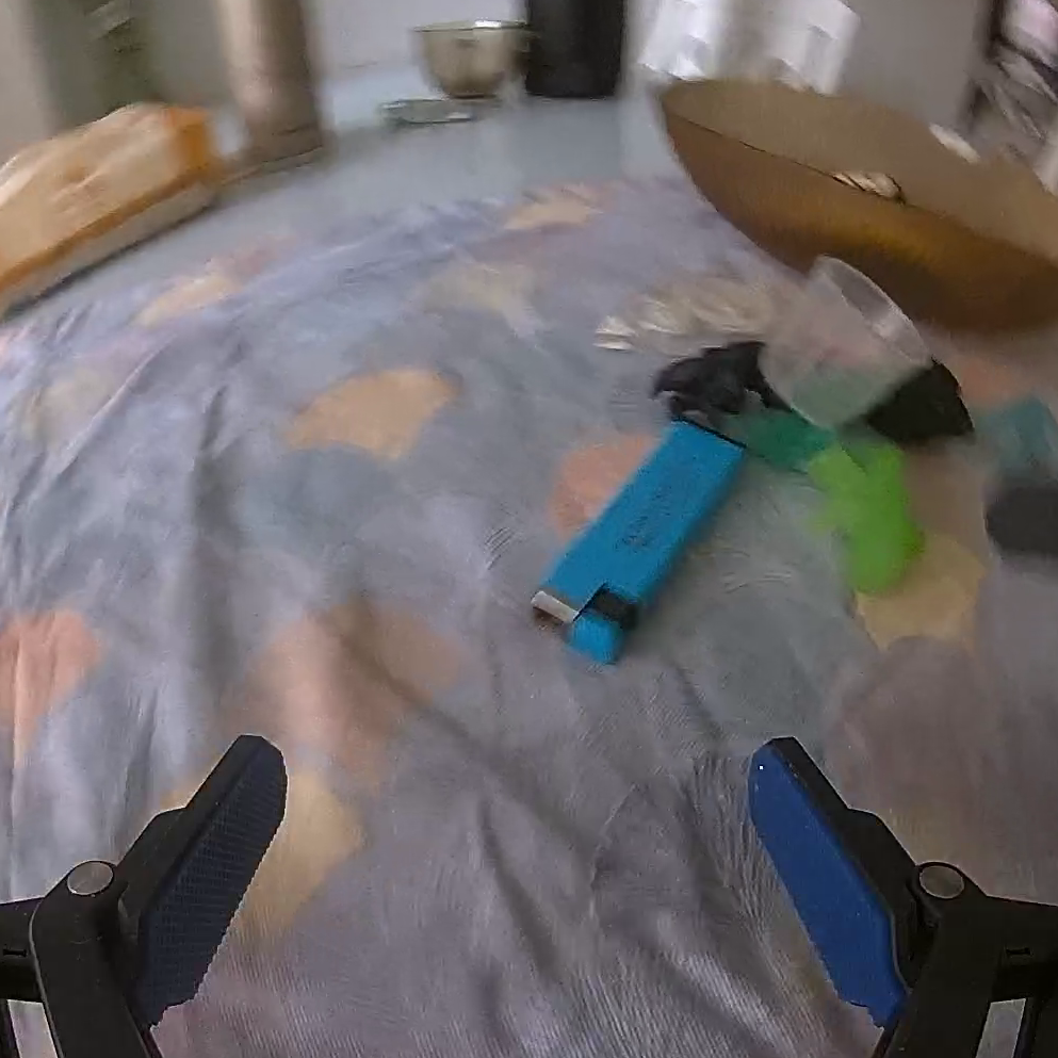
Considering only the image's vertical axis, the way the green toy lies from the tall metal canister is down.
Along the image's vertical axis, the orange-and-white pack is displaced from the green toy in this direction: up.
Carrying the brown ribbed bowl located at [892, 248] to the tall metal canister means a horizontal move to the left in the frame.
